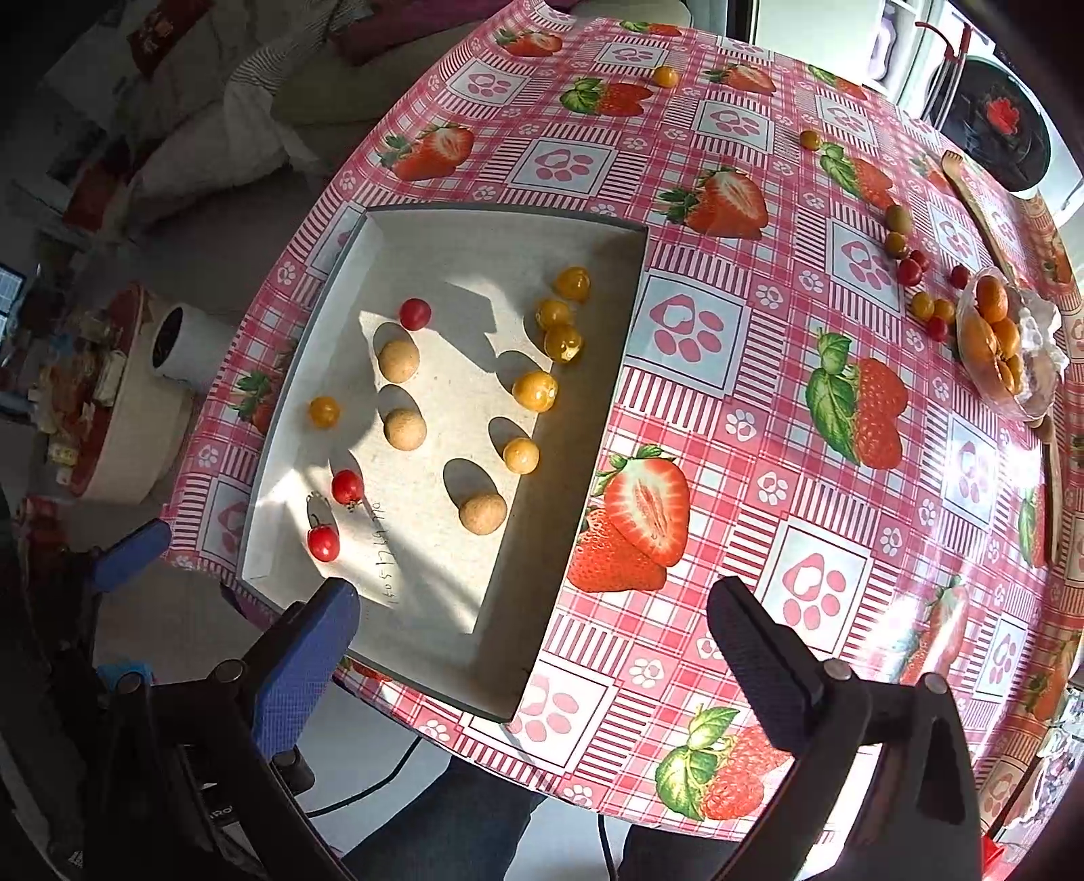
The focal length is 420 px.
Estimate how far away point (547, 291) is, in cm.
25.0
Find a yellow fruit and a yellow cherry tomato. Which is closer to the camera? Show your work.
Yellow fruit: pixel (536, 390), depth ≈ 21.9 cm
Yellow cherry tomato: pixel (322, 408), depth ≈ 25.3 cm
Compare the depths: 21.9 < 25.3
Answer: yellow fruit
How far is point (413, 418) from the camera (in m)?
0.23
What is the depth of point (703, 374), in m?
0.23
